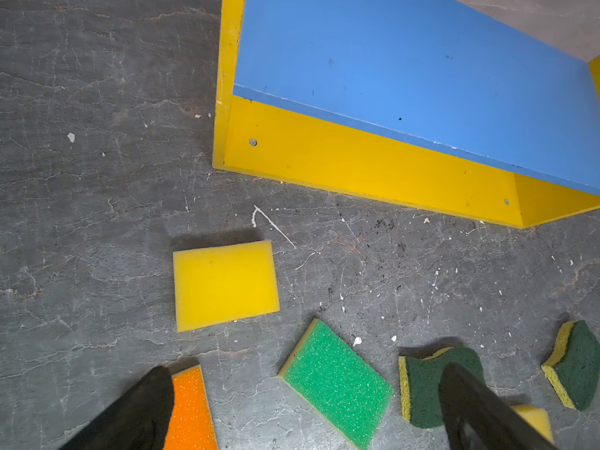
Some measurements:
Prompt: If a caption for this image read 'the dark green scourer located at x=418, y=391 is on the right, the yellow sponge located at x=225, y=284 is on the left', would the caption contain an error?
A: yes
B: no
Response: B

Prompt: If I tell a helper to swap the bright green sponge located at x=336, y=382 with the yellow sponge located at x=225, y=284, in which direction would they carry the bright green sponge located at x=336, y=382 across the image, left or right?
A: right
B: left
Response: B

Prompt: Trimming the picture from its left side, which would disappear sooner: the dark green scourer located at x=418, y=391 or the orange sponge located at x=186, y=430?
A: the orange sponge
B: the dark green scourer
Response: A

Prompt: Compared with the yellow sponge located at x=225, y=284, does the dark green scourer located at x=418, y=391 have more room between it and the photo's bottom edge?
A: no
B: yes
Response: A

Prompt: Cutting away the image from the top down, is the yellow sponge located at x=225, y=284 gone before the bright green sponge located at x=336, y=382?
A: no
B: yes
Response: B

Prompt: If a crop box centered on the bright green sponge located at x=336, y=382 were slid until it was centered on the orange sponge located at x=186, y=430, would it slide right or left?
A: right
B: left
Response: B

